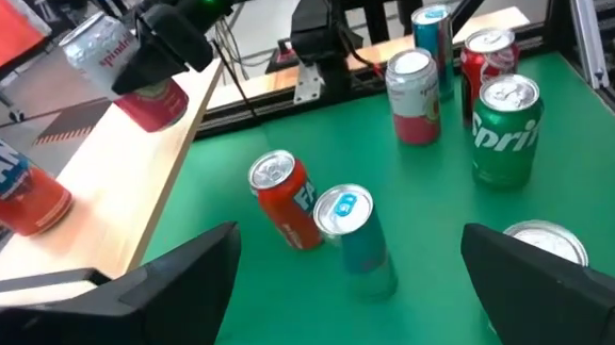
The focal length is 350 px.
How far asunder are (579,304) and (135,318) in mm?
80

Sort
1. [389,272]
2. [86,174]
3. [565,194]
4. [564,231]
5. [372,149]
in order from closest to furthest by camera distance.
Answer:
1. [564,231]
2. [389,272]
3. [565,194]
4. [86,174]
5. [372,149]

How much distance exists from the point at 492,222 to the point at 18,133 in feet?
14.602

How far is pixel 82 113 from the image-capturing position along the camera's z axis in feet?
11.071

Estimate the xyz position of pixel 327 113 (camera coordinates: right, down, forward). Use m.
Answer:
(0.038, -0.107, 0.629)

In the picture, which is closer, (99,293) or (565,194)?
(99,293)

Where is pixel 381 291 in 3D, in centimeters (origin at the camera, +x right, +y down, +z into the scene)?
(7.6, 12.3, 35.2)

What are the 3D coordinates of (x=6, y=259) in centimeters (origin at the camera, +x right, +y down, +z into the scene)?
(-32.1, 9.3, 37.7)

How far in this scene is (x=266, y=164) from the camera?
38.4 centimetres

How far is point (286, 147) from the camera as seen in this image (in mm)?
600

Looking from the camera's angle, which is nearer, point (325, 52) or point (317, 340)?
point (317, 340)

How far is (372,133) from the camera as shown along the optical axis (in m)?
0.550

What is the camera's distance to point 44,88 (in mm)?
4213

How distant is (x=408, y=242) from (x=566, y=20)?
1.383 ft

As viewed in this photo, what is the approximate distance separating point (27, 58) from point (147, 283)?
248.49 inches

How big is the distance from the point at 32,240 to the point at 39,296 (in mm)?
129

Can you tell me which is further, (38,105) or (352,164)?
(38,105)

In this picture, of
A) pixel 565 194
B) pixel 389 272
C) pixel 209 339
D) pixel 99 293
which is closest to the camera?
pixel 99 293

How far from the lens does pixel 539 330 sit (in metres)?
0.072

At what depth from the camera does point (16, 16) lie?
462.4cm

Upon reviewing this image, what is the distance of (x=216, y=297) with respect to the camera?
9.0cm

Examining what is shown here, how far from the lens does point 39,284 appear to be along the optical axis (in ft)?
0.929

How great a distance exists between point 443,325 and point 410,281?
2.17 inches
